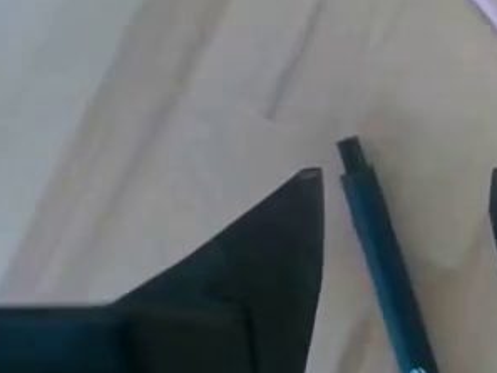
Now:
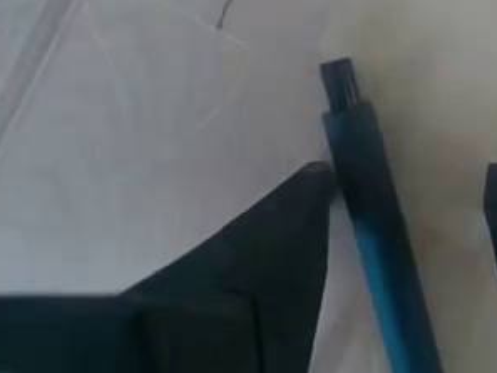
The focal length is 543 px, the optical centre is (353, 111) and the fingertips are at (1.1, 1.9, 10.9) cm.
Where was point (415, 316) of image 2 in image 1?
[412, 319]
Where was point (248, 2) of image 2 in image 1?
[291, 102]
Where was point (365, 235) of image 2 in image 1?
[373, 263]
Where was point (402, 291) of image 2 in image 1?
[401, 300]
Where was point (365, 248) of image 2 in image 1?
[375, 274]
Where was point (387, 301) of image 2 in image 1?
[392, 312]
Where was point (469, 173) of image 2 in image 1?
[448, 212]
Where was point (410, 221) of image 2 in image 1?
[405, 252]
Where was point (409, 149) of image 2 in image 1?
[402, 199]
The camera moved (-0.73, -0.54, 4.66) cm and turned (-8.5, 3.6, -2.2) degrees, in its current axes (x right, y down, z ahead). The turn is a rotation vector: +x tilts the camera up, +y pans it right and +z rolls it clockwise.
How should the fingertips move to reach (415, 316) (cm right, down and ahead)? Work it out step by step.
Match in image 1: (412, 319)
Lens distortion: small
Corrected for the turn = (412, 319) rotated by (8.5, -3.6, 2.2) degrees = (370, 232)
Shift in y = 232 − 316 = -84 px
Pixels from centre = 232 − 111 = 121 px
Depth = (focal length × move down − pixels from centre × move ahead) ÷ shift = (543 × (-0.54) − 121 × 4.66) ÷ (-84) = (-293.22 − 563.86) ÷ (-84) = -857.08 ÷ (-84) = 10.2 cm
Right of the camera = (x − centre x) × depth ÷ focal length = (415 − 353) × 10.2 ÷ 543 = 1.2 cm
Down from the camera = (y − centre y) × depth ÷ focal length = (316 − 111) × 10.2 ÷ 543 = 3.9 cm
Offset = (right, down, depth) − fingertips = (1.2, 3.9, 10.2) − (1.1, 1.9, 10.9) = (0.1, 2.0, -0.7) cm
Would the fingertips close on that exact spot? maybe
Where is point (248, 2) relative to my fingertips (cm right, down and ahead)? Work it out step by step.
Match in image 1: (291, 102)
Lens distortion: small
Corrected for the turn = (291, 102) rotated by (8.5, -3.6, 2.2) degrees = (257, 17)
Shift in y = 17 − 2 = 15 px
Pixels from centre = 17 − 111 = -94 px
Depth = (focal length × move down − pixels from centre × move ahead) ÷ shift = (543 × (-0.54) − (-94) × 4.66) ÷ 15 = (-293.22 − (-438.04)) ÷ 15 = 144.82 ÷ 15 = 9.7 cm
Right of the camera = (x − centre x) × depth ÷ focal length = (248 − 353) × 9.7 ÷ 543 = -1.9 cm
Down from the camera = (y − centre y) × depth ÷ focal length = (2 − 111) × 9.7 ÷ 543 = -1.9 cm
Offset = (right, down, depth) − fingertips = (-1.9, -1.9, 9.7) − (1.1, 1.9, 10.9) = (-3.0, -3.8, -1.2) cm
Would the fingertips close on that exact spot? no
